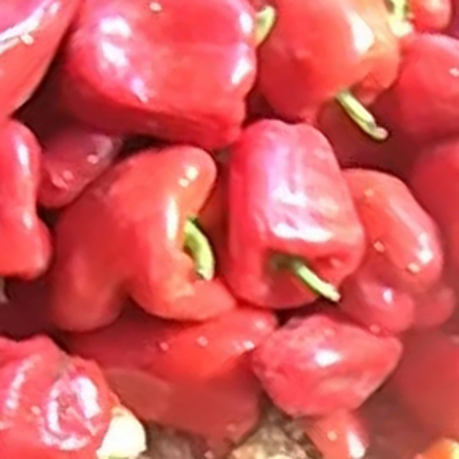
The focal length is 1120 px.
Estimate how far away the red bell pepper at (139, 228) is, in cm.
56.6
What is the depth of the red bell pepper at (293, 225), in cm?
58.4
